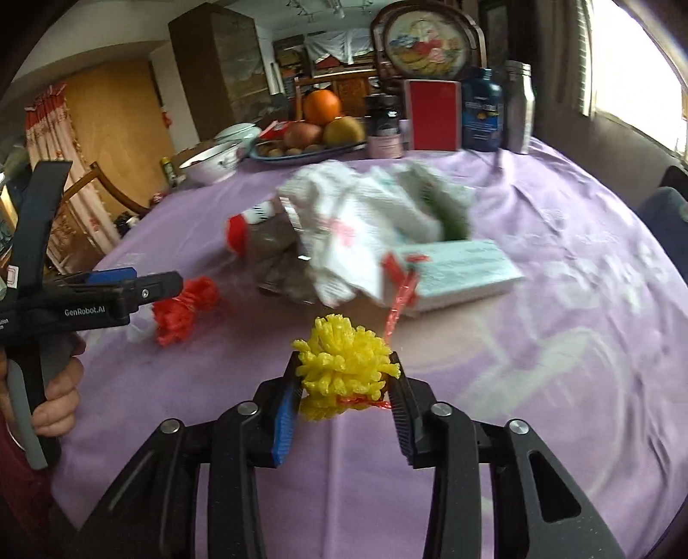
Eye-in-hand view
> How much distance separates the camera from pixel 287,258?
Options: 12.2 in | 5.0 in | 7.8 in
7.8 in
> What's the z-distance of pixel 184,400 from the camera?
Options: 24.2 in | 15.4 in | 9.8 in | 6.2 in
6.2 in
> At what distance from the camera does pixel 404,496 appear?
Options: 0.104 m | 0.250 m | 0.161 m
0.104 m
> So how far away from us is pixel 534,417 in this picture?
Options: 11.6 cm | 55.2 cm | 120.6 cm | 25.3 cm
11.6 cm
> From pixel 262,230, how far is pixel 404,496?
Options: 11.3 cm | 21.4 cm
21.4 cm
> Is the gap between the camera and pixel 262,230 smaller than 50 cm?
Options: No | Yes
Yes
